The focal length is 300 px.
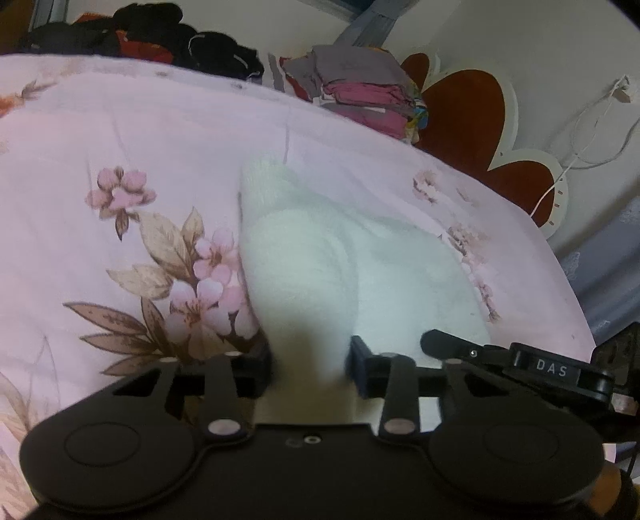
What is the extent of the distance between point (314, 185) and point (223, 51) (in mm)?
956

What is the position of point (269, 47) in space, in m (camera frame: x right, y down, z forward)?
(-0.261, -1.314, 1.372)

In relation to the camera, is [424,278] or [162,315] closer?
[162,315]

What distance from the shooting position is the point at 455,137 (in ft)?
3.940

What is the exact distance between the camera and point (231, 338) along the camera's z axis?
0.538 feet

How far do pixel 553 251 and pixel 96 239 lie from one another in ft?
4.047

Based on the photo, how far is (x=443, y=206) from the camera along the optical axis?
1.409 feet

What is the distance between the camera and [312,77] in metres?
1.208

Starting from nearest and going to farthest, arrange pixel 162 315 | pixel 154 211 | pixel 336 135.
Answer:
pixel 162 315, pixel 154 211, pixel 336 135

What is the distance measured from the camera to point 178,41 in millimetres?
756

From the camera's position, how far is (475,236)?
1.423 ft

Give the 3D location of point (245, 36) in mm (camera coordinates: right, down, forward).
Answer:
(-397, -1347, 1278)

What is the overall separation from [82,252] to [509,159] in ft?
4.384

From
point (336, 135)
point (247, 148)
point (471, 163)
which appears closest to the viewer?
point (247, 148)

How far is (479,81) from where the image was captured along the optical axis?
3.452 feet

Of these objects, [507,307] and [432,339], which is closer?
[432,339]

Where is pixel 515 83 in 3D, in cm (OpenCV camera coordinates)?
(94.9, -89.0, 94.7)

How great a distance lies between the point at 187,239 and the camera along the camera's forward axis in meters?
0.180

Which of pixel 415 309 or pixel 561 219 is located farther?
pixel 561 219

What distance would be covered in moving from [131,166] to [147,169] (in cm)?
1.4

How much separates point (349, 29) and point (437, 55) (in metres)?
0.556

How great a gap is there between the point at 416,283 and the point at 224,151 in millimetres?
201

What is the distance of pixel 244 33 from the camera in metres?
1.259
